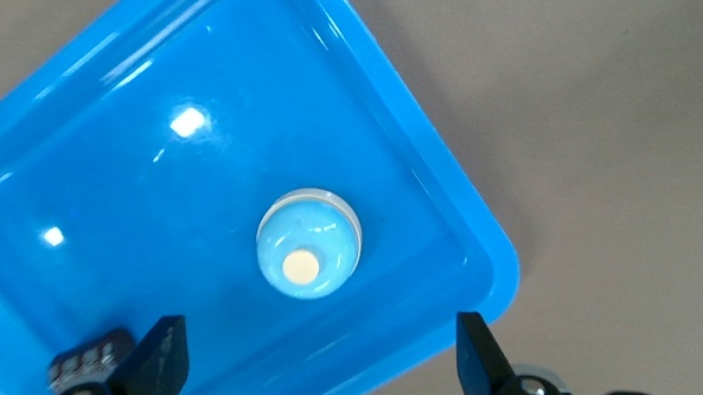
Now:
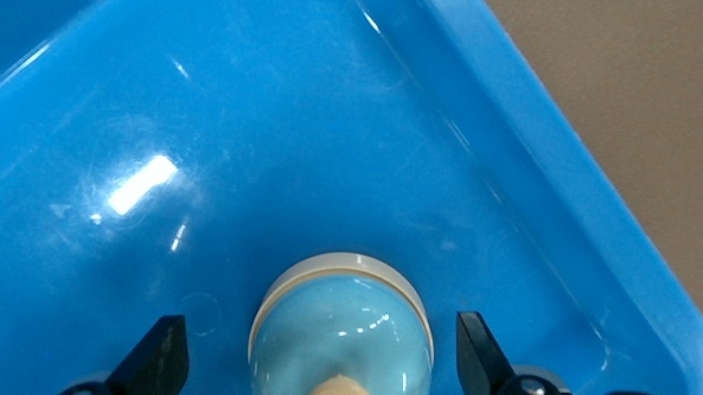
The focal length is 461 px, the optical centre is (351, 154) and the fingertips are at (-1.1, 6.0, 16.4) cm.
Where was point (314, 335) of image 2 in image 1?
[292, 229]
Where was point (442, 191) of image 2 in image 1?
[374, 156]
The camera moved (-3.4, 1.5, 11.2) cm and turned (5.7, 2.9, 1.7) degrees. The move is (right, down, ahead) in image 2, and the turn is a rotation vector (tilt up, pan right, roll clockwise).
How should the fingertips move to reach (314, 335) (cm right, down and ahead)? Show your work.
Match in image 1: (292, 229)
Lens distortion: small
With the camera's turn undone = (292, 229) rotated by (-5.7, -2.9, -1.7) degrees = (270, 280)
Disparity in y = 280 − 335 = -55 px
Pixels from centre = 280 − 154 = 126 px
Depth = (focal length × move down − pixels from centre × move ahead) / disparity = (461 × 1.5 − 126 × 11.2) / (-55) = (691.5 − 1411.2) / (-55) = -719.7 / (-55) = 13.1 cm
Right of the camera = (x − centre x) × depth / focal length = (314 − 351) × 13.1 / 461 = -1.1 cm
Down from the camera = (y − centre y) × depth / focal length = (335 − 154) × 13.1 / 461 = 5.1 cm
Offset = (right, down, depth) − fingertips = (-1.1, 5.1, 13.1) − (-1.1, 6.0, 16.4) = (0.0, -0.9, -3.3) cm
Between the fingers? maybe
